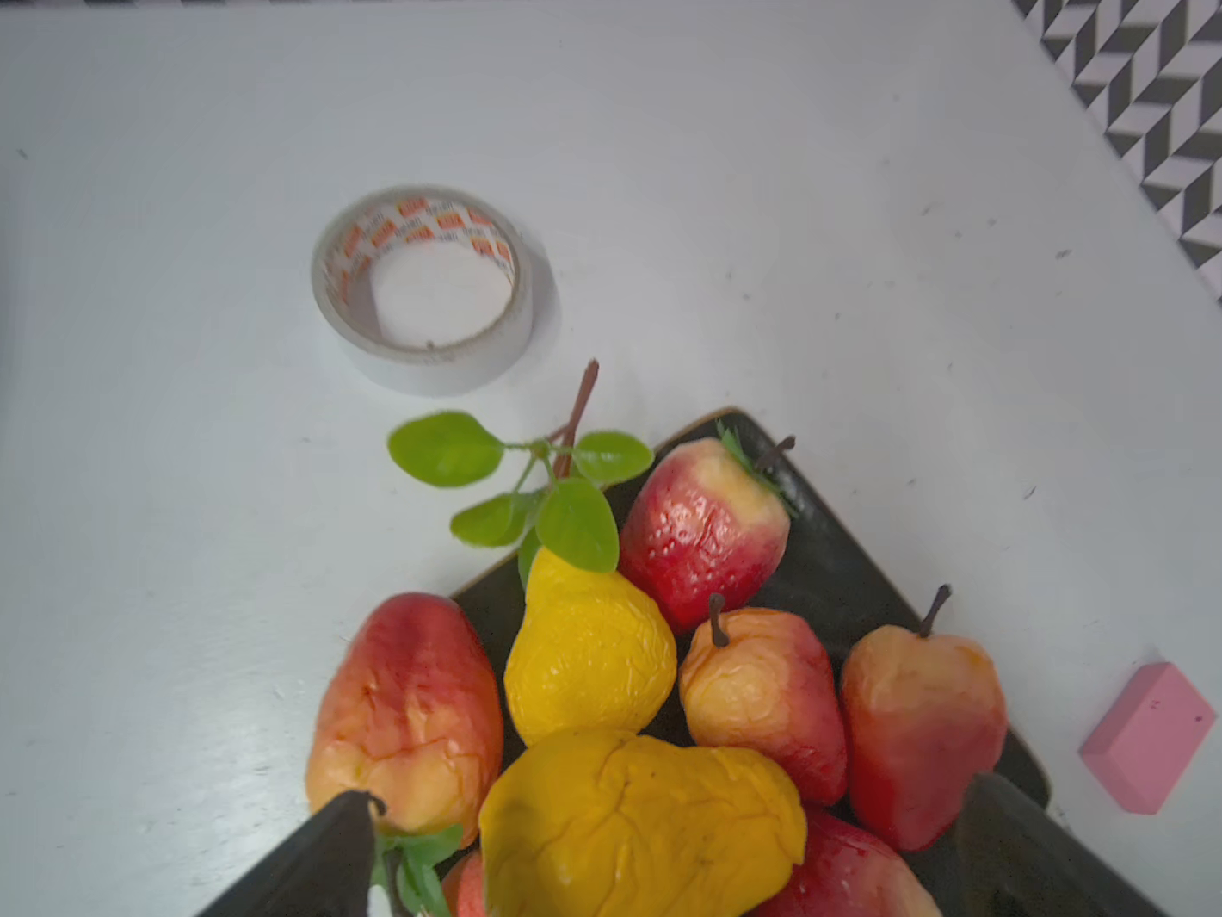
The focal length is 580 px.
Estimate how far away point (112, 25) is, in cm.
32.3
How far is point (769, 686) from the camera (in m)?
0.181
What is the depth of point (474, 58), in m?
0.356
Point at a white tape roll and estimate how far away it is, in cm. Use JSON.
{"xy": [430, 294], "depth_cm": 28.0}
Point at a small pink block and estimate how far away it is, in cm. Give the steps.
Location: (1147, 735)
Edge pixels: (1108, 794), (1190, 682)
Apparent span = sqrt((1190 - 1108)^2 + (794 - 682)^2) = 139 px
Real span: about 6.3 cm
Depth = focal length * real span / apparent span = 580 * 6.3 / 139 = 26.3 cm
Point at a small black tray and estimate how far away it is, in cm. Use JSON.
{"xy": [824, 561], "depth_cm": 24.7}
